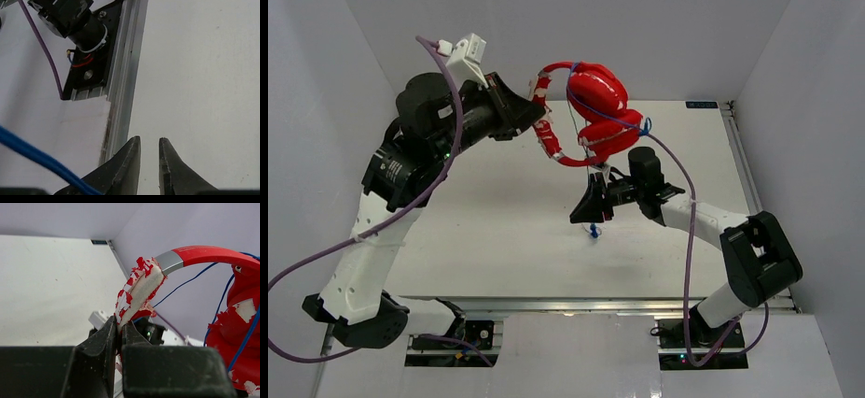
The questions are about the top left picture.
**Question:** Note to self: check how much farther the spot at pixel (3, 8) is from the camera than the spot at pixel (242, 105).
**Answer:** 24.0 inches.

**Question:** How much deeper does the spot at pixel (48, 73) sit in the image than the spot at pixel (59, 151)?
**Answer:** 5.6 inches.

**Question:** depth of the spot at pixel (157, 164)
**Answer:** 13.0 inches.

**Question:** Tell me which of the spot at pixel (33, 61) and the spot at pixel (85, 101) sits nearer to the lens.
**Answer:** The spot at pixel (85, 101).

